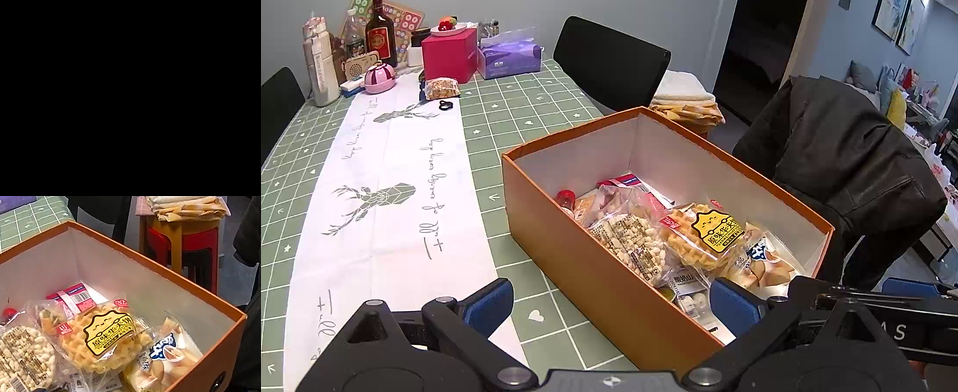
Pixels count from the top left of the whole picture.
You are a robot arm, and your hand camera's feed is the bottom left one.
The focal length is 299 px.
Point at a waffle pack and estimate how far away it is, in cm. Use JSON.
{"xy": [100, 341], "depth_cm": 28.8}
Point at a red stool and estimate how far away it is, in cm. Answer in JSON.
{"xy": [184, 240], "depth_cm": 104.3}
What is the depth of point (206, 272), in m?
1.181
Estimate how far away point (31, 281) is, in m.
0.415
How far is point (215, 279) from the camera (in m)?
1.257
